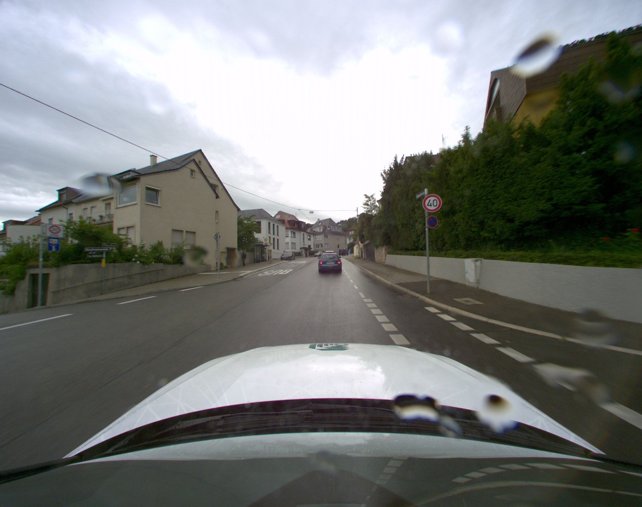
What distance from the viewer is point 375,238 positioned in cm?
2514

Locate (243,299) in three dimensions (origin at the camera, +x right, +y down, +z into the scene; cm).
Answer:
(-279, 159, 813)

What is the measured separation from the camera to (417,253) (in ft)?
49.3

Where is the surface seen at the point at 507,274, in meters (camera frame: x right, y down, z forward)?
(5.34, 0.65, 7.06)

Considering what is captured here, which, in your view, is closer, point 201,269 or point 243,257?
point 201,269

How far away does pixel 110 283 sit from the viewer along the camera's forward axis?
1332 cm

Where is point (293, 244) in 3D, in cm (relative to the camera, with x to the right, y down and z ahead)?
(-874, -202, 6492)

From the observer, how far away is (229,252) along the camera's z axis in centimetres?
2788

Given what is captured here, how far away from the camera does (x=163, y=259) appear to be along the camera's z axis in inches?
644

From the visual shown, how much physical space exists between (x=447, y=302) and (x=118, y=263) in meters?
16.6

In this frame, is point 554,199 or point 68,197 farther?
point 68,197

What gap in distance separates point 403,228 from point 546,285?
452 inches

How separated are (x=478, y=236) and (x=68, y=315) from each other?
1383 cm

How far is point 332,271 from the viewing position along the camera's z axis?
1773 centimetres

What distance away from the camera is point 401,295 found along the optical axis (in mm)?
8232

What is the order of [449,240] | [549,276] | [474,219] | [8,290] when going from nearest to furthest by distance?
[549,276]
[474,219]
[449,240]
[8,290]

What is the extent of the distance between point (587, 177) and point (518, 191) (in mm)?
1408

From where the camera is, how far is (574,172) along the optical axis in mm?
6035

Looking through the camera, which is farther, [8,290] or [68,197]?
[68,197]

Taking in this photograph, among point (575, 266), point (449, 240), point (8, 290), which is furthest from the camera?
point (8, 290)

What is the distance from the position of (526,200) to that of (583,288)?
2615 millimetres

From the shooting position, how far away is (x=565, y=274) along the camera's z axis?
5.73 m

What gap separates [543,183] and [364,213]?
21.1 m
